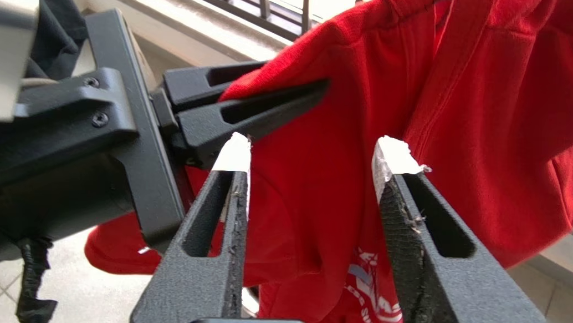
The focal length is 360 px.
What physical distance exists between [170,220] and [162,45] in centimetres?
126.1

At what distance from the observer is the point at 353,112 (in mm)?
167

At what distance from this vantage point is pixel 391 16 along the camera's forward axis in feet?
0.483

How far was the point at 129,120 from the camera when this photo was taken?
13.2 cm

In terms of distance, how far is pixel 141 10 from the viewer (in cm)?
113.0

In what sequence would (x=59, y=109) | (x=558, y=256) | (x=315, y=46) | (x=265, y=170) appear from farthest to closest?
(x=558, y=256), (x=265, y=170), (x=315, y=46), (x=59, y=109)

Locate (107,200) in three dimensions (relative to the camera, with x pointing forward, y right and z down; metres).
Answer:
(0.147, -0.073, 0.016)

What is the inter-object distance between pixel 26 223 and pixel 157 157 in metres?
0.059

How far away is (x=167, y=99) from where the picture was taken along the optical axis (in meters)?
0.158

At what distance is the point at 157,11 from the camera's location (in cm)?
107.9

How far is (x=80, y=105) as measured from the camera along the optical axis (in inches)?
4.92

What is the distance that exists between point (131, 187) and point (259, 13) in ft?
3.026

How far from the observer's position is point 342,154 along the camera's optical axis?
178 mm

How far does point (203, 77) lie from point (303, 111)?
0.162 feet

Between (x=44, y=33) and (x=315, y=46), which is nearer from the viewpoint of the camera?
(x=315, y=46)

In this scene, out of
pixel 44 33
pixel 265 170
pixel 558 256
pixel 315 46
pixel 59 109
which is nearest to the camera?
pixel 59 109

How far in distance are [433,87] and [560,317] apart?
3.478 feet

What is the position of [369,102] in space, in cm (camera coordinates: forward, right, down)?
(16.1, 3.7, -2.6)

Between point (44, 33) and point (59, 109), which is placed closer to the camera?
point (59, 109)

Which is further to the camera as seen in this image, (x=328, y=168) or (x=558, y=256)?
(x=558, y=256)

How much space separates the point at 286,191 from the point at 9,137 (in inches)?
4.65

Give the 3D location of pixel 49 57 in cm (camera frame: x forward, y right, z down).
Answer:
(58.2, -39.1, -17.1)

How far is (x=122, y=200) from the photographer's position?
5.88 inches
